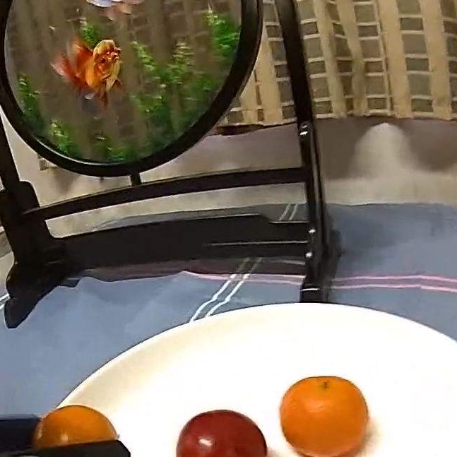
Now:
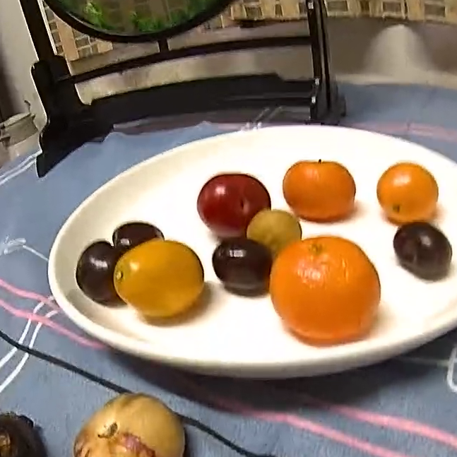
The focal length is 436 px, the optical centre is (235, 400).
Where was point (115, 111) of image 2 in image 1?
[87, 251]
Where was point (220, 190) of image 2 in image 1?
[206, 442]
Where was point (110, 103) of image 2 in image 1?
[82, 241]
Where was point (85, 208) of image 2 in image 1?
hidden
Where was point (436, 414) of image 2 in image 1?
out of view
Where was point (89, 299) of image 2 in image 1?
out of view
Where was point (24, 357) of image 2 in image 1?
out of view
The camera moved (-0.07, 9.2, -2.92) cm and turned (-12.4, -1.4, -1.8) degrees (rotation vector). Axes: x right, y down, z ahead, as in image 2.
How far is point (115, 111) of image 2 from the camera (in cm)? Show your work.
In image 1: (87, 251)
Lens distortion: too large to triangulate
Depth ~ 43.3 cm
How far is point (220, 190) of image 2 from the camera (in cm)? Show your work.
In image 1: (206, 442)
Lens distortion: too large to triangulate
Depth ~ 21.7 cm
